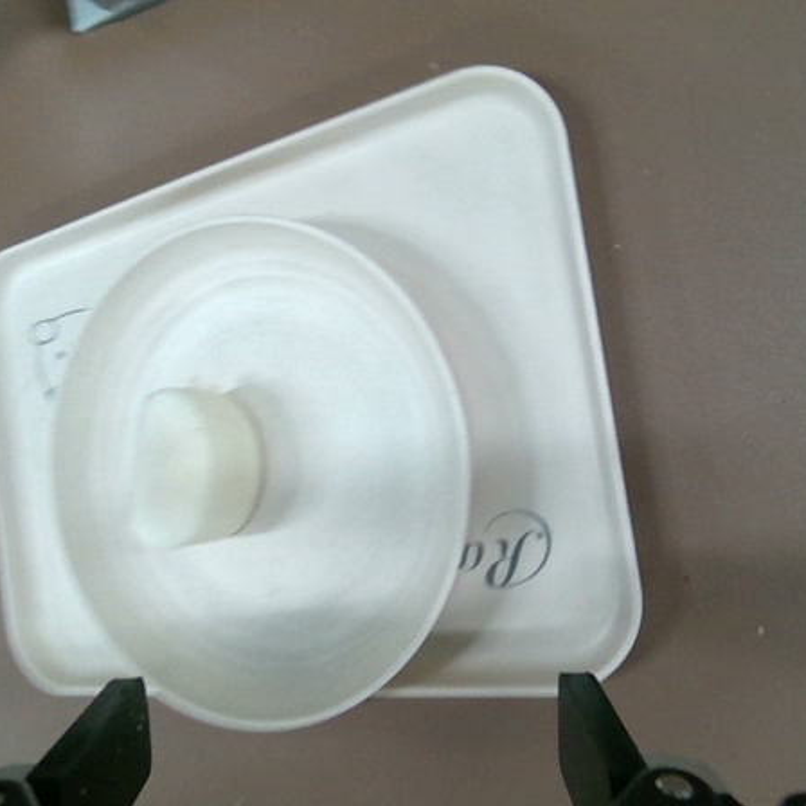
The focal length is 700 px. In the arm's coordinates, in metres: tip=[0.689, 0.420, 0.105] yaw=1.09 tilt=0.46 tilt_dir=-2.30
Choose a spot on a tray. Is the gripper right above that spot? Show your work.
Tray: at (445, 179)
Spot straight below the gripper: (488, 593)
Gap right in the picture ≈ -0.014 m
Gap up in the picture ≈ 0.154 m
Picture right, in the arm's axes = (cos(yaw), sin(yaw)) = (cos(1.09), sin(1.09)) = (0.462, 0.887)
Picture up, in the arm's axes = (-sin(yaw), cos(yaw)) = (-0.887, 0.462)
Move = gap right * picture right + gap up * picture up = -0.014 * (0.462, 0.887) + 0.154 * (-0.887, 0.462) = (-0.143, 0.059) m
Goal = tip + move = (0.689, 0.420) + (-0.143, 0.059) = (0.546, 0.479) m
Distance to move = sqrt((-0.143)^2 + 0.059^2) = 0.155 m
Lined up (within 0.02 m)? 0.155 >= 0.02, so no
